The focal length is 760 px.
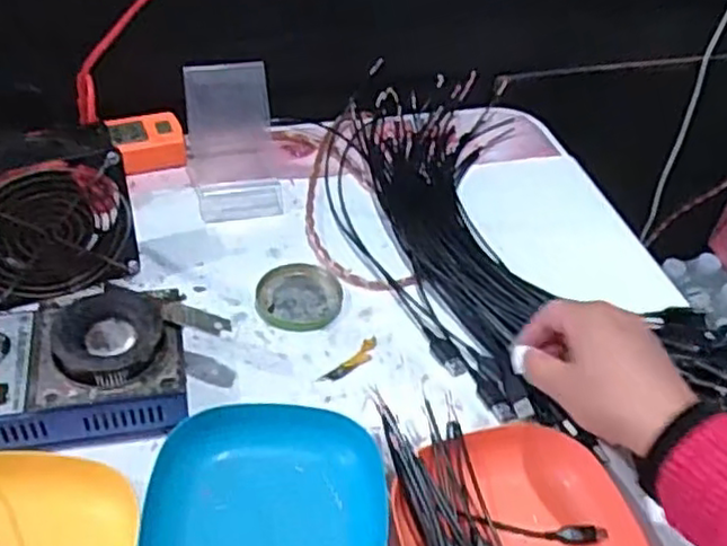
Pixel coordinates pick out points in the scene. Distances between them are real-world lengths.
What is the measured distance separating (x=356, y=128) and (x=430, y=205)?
13.7 cm

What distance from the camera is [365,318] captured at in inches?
23.29

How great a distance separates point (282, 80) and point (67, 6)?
204 millimetres

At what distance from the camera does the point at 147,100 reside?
728mm

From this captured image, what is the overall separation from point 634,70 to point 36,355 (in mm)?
690

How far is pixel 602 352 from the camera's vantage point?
43.2cm

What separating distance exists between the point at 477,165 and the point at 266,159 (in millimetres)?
205

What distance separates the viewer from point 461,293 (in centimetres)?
60.6

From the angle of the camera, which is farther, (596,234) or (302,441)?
(596,234)

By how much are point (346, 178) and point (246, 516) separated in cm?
35.2

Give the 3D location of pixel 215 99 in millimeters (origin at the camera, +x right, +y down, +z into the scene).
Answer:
(-131, -154, 680)

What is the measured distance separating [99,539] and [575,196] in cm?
51.2

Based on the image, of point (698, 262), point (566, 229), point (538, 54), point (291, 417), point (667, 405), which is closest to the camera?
point (667, 405)

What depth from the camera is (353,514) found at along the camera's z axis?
462mm

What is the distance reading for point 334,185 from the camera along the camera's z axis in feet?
2.328

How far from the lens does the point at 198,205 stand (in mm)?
678

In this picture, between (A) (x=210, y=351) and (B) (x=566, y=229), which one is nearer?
(A) (x=210, y=351)

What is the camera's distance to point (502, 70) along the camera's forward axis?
32.04 inches

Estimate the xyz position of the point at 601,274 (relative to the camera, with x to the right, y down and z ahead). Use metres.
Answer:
(0.202, 0.001, 0.649)

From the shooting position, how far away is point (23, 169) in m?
0.529

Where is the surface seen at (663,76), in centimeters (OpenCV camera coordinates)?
(34.1, -22.4, 87.0)

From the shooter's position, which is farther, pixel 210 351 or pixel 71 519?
pixel 210 351

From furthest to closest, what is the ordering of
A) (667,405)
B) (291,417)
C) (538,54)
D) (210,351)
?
(538,54), (210,351), (291,417), (667,405)
